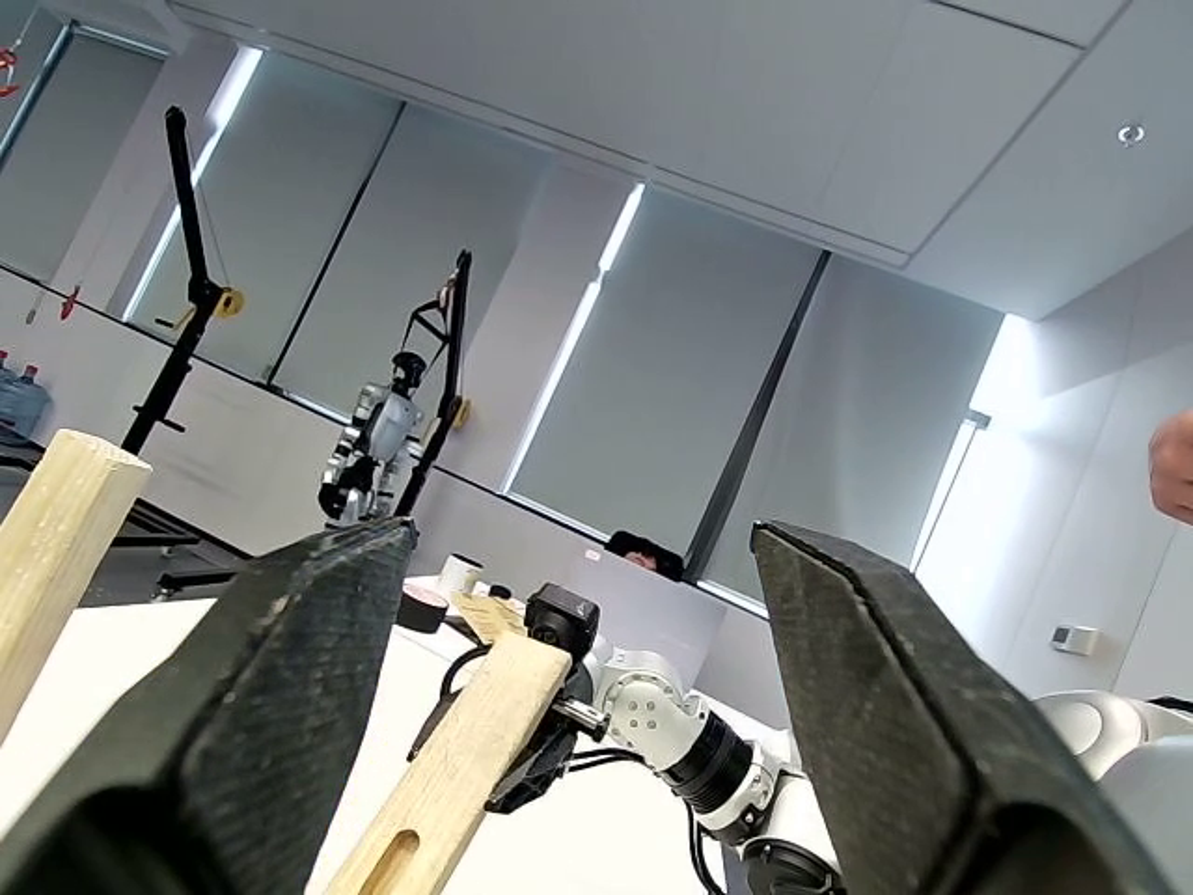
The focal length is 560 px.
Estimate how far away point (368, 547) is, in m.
0.082
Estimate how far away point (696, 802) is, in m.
0.387
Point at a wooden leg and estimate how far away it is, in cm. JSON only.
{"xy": [453, 784], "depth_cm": 25.4}
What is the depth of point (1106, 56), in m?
1.234
